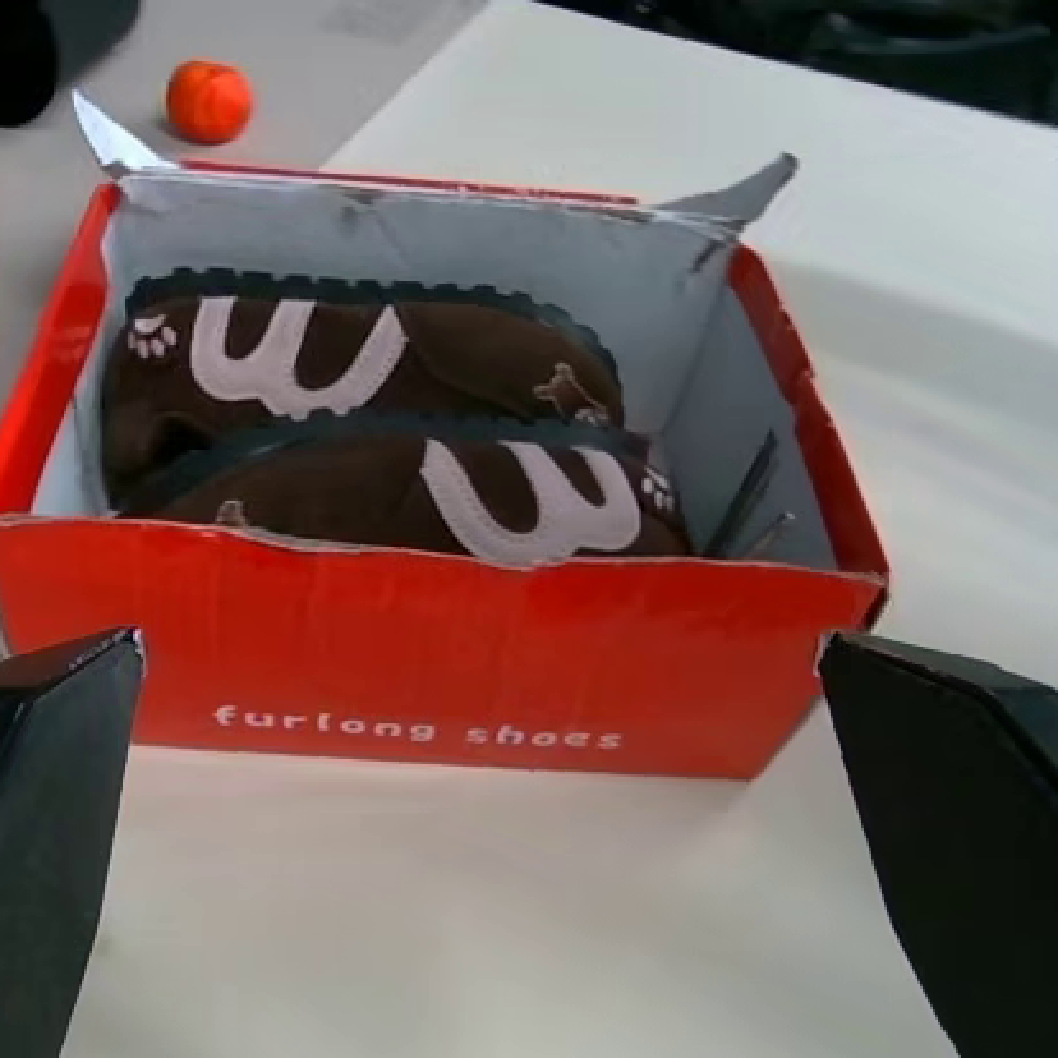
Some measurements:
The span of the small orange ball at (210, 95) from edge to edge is 4.1 cm.
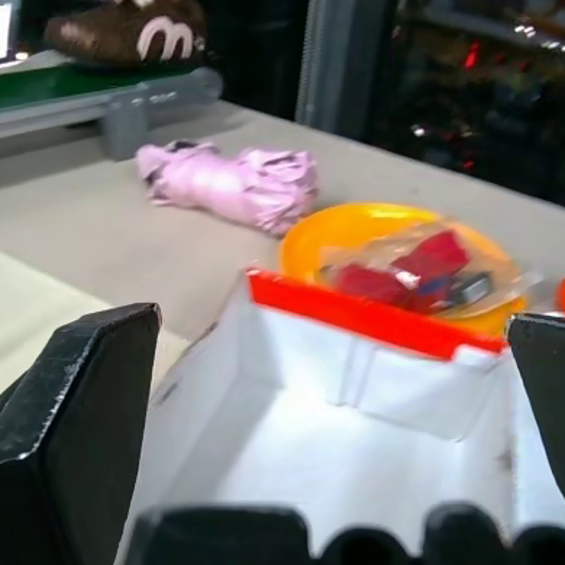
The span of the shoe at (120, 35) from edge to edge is 6.8 cm.
